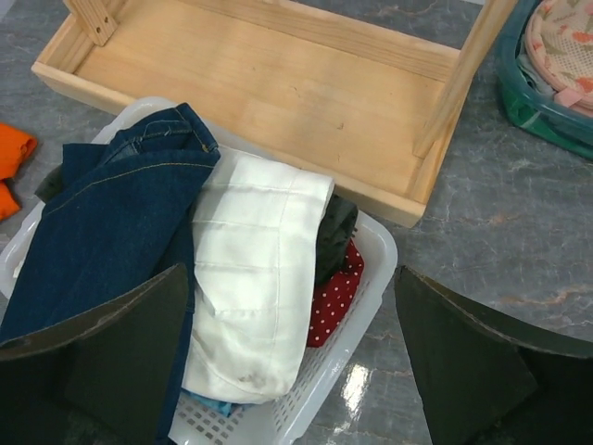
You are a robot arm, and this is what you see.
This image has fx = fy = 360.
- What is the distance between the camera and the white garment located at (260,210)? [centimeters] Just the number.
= 30.6
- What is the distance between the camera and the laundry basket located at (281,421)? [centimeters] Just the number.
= 33.0
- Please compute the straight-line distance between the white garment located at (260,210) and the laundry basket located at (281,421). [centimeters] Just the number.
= 19.4
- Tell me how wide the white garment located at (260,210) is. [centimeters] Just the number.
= 10.3
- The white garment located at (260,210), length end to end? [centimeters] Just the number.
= 23.2
